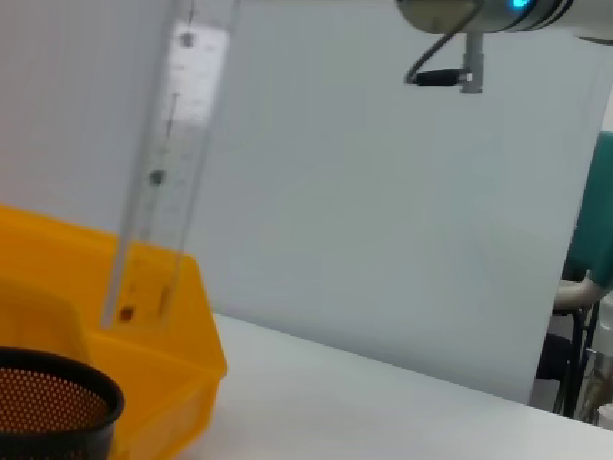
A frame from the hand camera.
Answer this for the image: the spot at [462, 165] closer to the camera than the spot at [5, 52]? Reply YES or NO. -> NO
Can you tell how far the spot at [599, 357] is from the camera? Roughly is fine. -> 233 centimetres from the camera.
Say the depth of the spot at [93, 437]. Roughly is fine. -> About 30 centimetres.
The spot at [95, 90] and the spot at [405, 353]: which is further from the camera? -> Probably the spot at [405, 353].
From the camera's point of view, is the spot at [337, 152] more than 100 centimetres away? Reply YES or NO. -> NO
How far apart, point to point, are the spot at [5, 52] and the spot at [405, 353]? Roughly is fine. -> Close to 45 centimetres.
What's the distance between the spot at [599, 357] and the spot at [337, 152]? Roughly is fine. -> It's about 173 centimetres.
